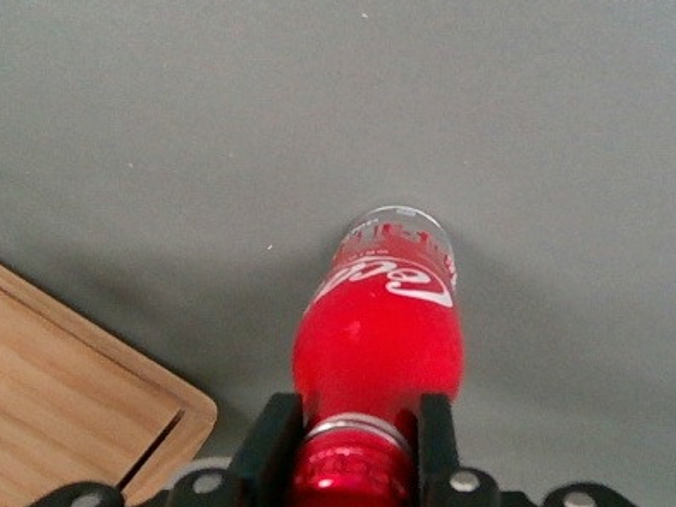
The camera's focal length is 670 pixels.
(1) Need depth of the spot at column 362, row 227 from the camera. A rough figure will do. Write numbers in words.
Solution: two hundred seventy millimetres
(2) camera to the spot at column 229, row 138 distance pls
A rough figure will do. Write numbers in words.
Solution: three hundred millimetres
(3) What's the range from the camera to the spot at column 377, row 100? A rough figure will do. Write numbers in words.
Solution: two hundred eighty-five millimetres
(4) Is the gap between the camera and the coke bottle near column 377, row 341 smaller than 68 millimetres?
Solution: no
